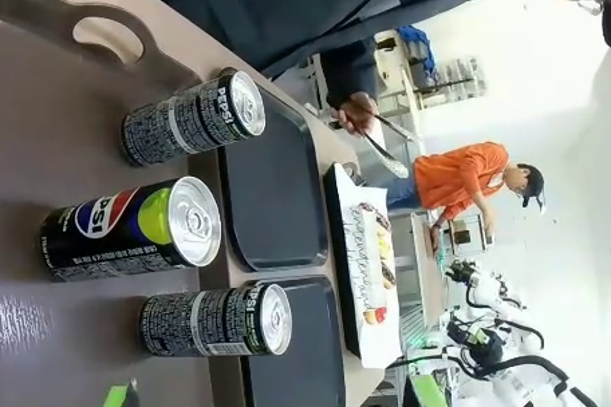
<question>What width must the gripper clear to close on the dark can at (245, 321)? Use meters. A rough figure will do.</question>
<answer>0.05 meters.</answer>
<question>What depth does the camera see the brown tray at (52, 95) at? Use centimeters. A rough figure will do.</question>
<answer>34 centimeters.</answer>
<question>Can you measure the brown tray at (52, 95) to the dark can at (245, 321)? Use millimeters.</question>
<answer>222 millimeters.</answer>
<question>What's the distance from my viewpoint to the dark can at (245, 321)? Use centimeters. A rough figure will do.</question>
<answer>33 centimeters.</answer>
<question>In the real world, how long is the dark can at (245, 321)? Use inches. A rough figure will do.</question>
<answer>5 inches.</answer>
